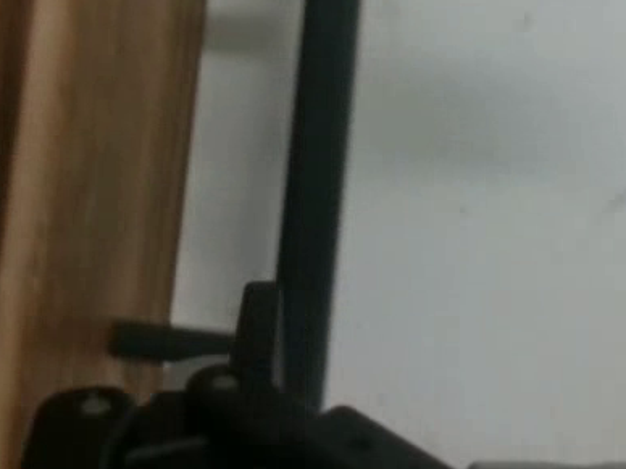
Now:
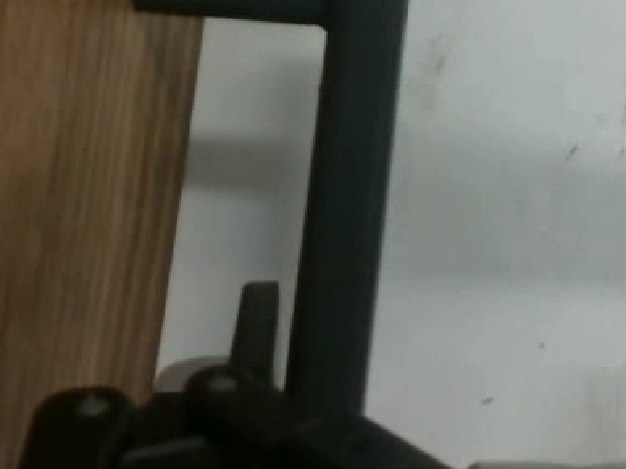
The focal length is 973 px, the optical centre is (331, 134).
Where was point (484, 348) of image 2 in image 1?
[458, 171]
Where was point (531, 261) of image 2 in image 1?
[495, 105]
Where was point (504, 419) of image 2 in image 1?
[473, 223]
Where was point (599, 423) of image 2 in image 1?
[545, 223]
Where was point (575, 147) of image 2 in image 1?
[529, 17]
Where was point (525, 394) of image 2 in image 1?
[489, 204]
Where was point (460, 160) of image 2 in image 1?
[440, 29]
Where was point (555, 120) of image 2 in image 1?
out of view
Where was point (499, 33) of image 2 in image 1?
out of view
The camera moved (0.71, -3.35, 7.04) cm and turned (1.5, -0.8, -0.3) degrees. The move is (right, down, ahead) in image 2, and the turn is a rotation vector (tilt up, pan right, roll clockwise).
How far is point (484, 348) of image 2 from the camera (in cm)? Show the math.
In image 1: (458, 171)
Lens distortion: small
Corrected for the turn = (458, 171) rotated by (-1.5, 0.8, 0.3) degrees = (472, 197)
Parallax in y = 197 - 348 = -151 px
Pixels from centre = 197 - 134 = 63 px
Depth = (focal length * move down - pixels from centre * move ahead) / parallax = (973 * (-3.35) - 63 * 7.04) / (-151) = (-3259.55 - 443.52) / (-151) = -3703.07 / (-151) = 24.5 cm
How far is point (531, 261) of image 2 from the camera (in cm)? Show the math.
In image 1: (495, 105)
Lens distortion: small
Corrected for the turn = (495, 105) rotated by (-1.5, 0.8, 0.3) degrees = (509, 131)
Parallax in y = 131 - 261 = -130 px
Pixels from centre = 131 - 134 = -3 px
Depth = (focal length * move down - pixels from centre * move ahead) / parallax = (973 * (-3.35) - (-3) * 7.04) / (-130) = (-3259.55 - (-21.12)) / (-130) = -3238.43 / (-130) = 24.9 cm
